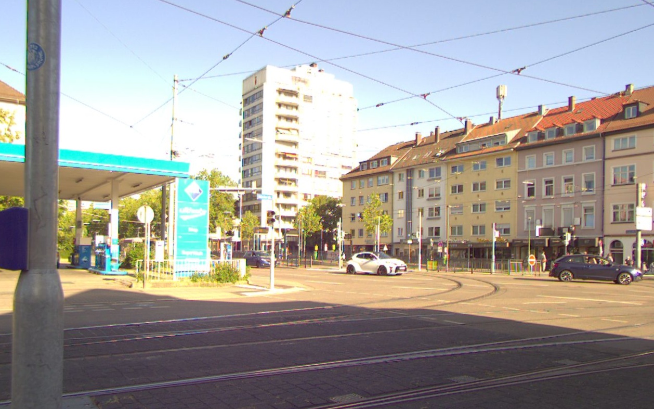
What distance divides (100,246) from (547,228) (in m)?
53.1

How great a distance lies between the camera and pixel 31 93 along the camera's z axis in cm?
157

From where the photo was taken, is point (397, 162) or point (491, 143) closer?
point (491, 143)

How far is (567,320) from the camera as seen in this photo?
10.7 m

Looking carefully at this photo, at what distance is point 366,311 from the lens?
11.1 m

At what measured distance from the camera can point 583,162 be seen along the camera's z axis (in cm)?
6115

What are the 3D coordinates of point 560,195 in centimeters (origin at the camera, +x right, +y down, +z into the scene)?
(2633, -81, 6279)

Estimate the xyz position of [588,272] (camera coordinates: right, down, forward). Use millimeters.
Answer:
(12979, 3363, 27483)

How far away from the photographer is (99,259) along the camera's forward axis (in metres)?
24.9

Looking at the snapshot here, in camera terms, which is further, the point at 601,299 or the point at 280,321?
the point at 601,299

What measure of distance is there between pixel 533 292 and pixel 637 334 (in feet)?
28.5

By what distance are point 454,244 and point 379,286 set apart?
197 feet

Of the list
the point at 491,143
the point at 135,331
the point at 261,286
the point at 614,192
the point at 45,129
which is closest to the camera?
the point at 45,129

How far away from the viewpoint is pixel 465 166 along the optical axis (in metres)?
73.3

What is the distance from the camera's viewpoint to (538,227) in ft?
209

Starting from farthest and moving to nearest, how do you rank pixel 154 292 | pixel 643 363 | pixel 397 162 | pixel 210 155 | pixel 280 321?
1. pixel 397 162
2. pixel 210 155
3. pixel 154 292
4. pixel 280 321
5. pixel 643 363

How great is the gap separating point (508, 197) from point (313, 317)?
62.3 m

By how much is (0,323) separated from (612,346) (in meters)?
9.75

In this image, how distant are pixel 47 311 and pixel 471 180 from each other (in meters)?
67.7

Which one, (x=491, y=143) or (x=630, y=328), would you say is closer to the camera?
(x=630, y=328)

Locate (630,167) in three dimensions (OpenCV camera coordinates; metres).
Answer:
(30.66, -3.38, 57.28)

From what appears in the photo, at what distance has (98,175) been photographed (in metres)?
25.2

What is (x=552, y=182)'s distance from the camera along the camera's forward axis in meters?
63.6
